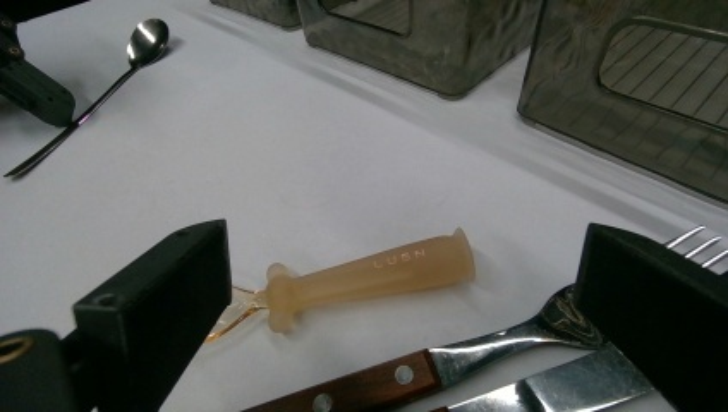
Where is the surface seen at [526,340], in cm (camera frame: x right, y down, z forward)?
(5.5, 4.6, 12.6)

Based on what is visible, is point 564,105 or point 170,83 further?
point 170,83

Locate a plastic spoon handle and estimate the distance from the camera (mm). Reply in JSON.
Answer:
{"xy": [378, 266], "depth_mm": 138}

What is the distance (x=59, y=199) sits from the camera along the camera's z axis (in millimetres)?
209

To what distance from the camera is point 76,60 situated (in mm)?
339

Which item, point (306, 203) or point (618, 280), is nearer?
point (618, 280)

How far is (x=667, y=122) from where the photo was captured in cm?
15.0

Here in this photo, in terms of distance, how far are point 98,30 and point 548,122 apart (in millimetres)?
440

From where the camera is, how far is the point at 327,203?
181 mm

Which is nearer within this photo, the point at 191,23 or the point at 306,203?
the point at 306,203

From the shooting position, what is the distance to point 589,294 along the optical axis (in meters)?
0.083

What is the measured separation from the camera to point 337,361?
0.430 ft

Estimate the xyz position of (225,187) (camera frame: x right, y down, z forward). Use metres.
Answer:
(-0.073, -0.010, 0.198)

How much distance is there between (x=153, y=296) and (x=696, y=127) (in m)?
0.188

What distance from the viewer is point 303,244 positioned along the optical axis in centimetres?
16.7

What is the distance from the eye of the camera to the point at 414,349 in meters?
0.131

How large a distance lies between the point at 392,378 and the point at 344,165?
0.112m

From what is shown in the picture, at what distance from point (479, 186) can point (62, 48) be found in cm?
42.1
